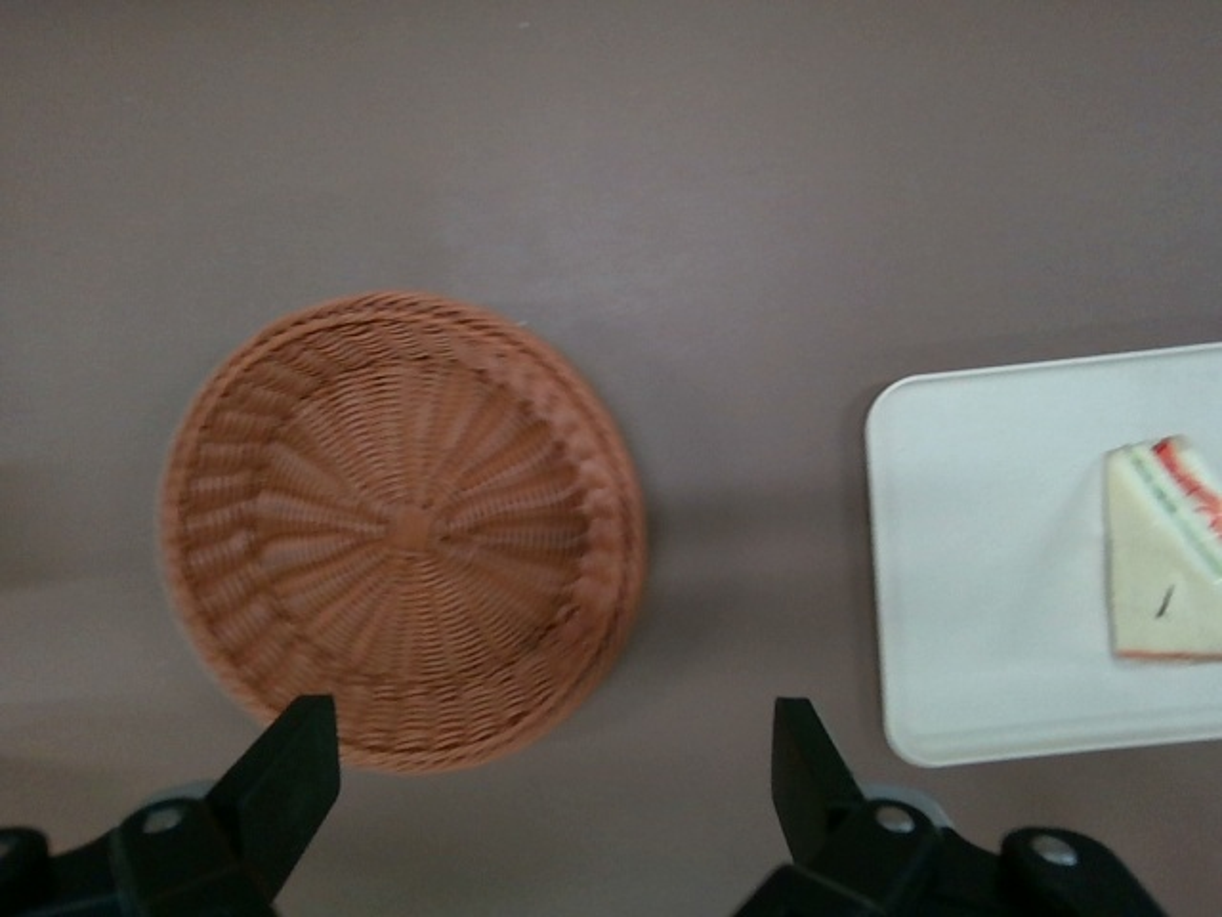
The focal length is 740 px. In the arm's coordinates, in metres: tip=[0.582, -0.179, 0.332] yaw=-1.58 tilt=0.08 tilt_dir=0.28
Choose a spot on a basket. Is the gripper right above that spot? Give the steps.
Basket: pixel (405, 514)
Spot straight below the gripper: (604, 510)
Offset right in the image ≈ -0.131 m
Offset up in the image ≈ -0.007 m
Image right, in the arm's axes = (cos(yaw), sin(yaw)) = (cos(-1.58), sin(-1.58)) = (-0.009, -1.000)
Image up, in the arm's axes = (-sin(yaw), cos(yaw)) = (1.000, -0.009)
Move = offset right × image right + offset up × image up = -0.131 × (-0.009, -1.000) + (-0.007) × (1.000, -0.009) = (-0.006, 0.131) m
New position = tip + move = (0.582, -0.179) + (-0.006, 0.131) = (0.576, -0.048) m
Distance to move = √((-0.006)² + 0.131²) = 0.131 m
Lined up (within 0.02 m)? 0.131 ≥ 0.02, so no
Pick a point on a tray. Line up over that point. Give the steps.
Tray: pixel (999, 663)
Spot straight below the gripper: (604, 510)
Offset right in the image ≈ 0.265 m
Offset up in the image ≈ -0.115 m
Image right, in the arm's axes = (cos(yaw), sin(yaw)) = (cos(-1.58), sin(-1.58)) = (-0.009, -1.000)
Image up, in the arm's axes = (-sin(yaw), cos(yaw)) = (1.000, -0.009)
Move = offset right × image right + offset up × image up = 0.265 × (-0.009, -1.000) + (-0.115) × (1.000, -0.009) = (-0.117, -0.264) m
New position = tip + move = (0.582, -0.179) + (-0.117, -0.264) = (0.465, -0.443) m
Distance to move = √((-0.117)² + (-0.264)²) = 0.289 m
Lined up before moving (within 0.02 m)? 0.289 ≥ 0.02, so no
